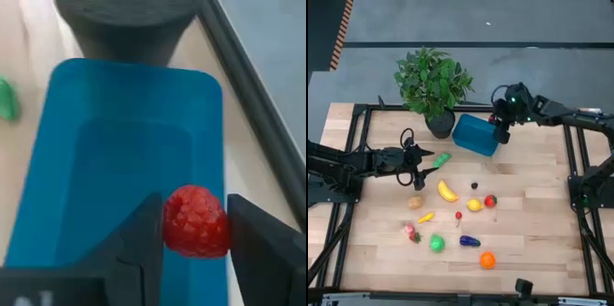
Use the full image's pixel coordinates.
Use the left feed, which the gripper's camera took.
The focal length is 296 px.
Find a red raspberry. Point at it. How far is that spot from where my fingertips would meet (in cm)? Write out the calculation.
Where the fingertips would meet: pixel (189, 212), depth ~ 10.9 cm
Red raspberry: pixel (195, 221), depth ~ 9.5 cm
Ahead = object depth - fingertip depth = 9.5 - 10.9 = -1.4 cm
Right of the fingertips ~ 0.1 cm
Down from the fingertips ~ 0.0 cm
Distance = sqrt(ahead**2 + right**2 + down**2) = sqrt((-1.4)**2 + 0.1**2 + 0.0**2) = 1.4 cm
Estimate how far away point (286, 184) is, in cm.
26.9
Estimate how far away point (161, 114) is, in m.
0.28
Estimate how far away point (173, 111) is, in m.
0.27
